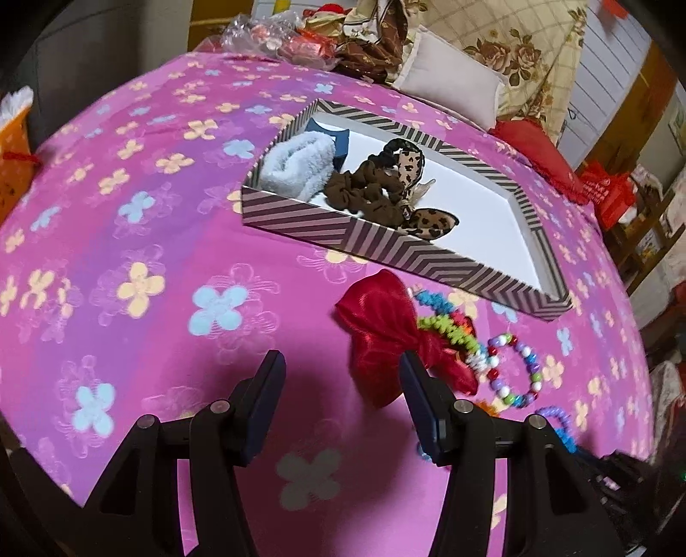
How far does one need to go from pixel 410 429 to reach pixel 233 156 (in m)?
0.28

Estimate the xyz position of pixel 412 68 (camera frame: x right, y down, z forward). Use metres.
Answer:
(0.240, -0.762, 0.655)

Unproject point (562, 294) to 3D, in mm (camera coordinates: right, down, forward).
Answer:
(241, 7, 217)

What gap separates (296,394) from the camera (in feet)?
0.45

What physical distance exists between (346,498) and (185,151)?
335 mm

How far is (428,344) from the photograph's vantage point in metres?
0.15

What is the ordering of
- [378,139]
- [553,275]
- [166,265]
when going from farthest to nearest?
[378,139] > [553,275] > [166,265]

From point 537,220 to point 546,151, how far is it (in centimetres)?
63.1

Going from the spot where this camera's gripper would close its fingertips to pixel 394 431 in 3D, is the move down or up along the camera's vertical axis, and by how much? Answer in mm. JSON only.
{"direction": "down", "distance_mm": 51}

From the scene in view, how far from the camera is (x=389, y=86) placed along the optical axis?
70.4cm

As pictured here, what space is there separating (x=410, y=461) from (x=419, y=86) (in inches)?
38.21

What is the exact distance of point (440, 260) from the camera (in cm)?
18.4

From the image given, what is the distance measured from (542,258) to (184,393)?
377 millimetres

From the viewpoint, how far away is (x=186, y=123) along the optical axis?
25.3 centimetres

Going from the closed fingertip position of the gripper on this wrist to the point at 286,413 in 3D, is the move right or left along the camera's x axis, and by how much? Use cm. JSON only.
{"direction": "left", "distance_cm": 3.1}

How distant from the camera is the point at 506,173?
43.8cm

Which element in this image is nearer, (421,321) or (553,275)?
(421,321)

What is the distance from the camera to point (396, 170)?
0.869 ft

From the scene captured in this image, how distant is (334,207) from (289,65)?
24.13 inches

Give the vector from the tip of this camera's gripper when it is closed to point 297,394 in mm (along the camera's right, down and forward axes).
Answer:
(-25, 25, 7)

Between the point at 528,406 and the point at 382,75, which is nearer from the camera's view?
the point at 528,406

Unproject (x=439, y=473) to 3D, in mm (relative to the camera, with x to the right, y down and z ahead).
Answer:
(60, 116, 128)

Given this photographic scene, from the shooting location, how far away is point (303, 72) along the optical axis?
0.48 meters

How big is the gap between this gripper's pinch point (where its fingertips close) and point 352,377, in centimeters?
2.8

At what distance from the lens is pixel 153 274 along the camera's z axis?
0.15 meters

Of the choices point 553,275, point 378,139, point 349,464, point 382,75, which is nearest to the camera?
point 349,464

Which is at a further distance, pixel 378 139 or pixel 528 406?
pixel 378 139
